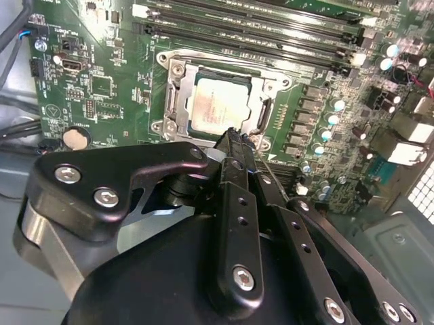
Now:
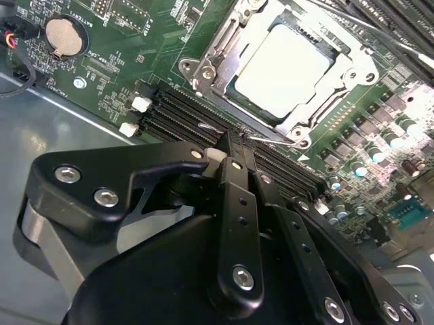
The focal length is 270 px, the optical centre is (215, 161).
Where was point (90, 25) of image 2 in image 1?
[88, 126]
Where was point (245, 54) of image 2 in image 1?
[188, 105]
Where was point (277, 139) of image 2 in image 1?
hidden
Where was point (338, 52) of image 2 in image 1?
[250, 77]
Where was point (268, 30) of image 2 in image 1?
[195, 84]
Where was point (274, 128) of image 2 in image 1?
hidden
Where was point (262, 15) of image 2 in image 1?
[187, 77]
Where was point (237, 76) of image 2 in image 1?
[190, 120]
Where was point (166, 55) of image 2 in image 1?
[141, 125]
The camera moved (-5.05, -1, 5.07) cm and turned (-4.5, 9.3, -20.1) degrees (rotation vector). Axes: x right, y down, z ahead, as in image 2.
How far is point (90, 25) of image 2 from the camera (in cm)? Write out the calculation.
In image 1: (88, 126)
Lens distortion: small
With the camera's turn undone = (88, 126) rotated by (4.5, -9.3, 20.1) degrees = (54, 45)
Shift in x = 54 − 90 = -36 px
Pixels from centre = 54 − 215 = -161 px
Depth = (focal length × move right − pixels from centre × move ahead) / shift = (270 × (-5.05) − (-161) × 5.07) / (-36) = (-1363.5 − (-816.27)) / (-36) = -547.23 / (-36) = 15.2 cm
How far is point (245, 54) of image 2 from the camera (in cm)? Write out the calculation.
In image 1: (188, 105)
Lens distortion: small
With the camera's turn undone = (188, 105) rotated by (4.5, -9.3, 20.1) degrees = (168, 67)
Shift in x = 168 − 245 = -77 px
Pixels from centre = 168 − 215 = -47 px
Depth = (focal length × move right − pixels from centre × move ahead) / shift = (270 × (-5.05) − (-47) × 5.07) / (-77) = (-1363.5 − (-238.29)) / (-77) = -1125.21 / (-77) = 14.6 cm
